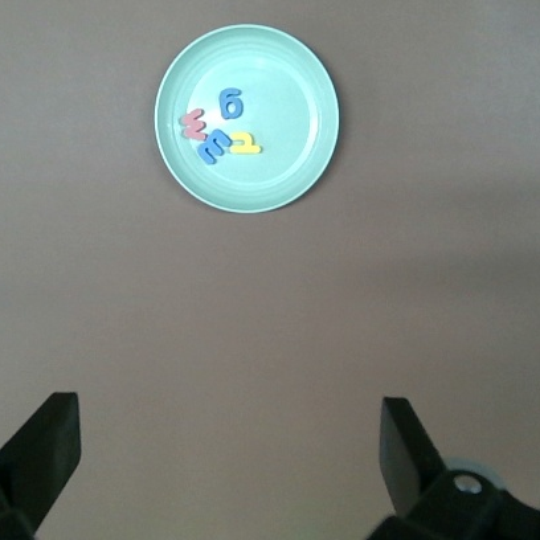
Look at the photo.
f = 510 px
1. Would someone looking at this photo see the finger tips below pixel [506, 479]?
no
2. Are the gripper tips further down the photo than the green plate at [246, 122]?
yes
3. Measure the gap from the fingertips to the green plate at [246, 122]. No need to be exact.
18 in
